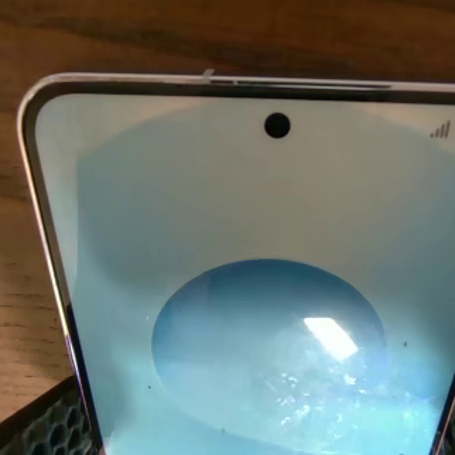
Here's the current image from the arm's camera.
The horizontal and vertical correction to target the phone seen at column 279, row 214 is 0.3 cm to the right and 4.7 cm up.
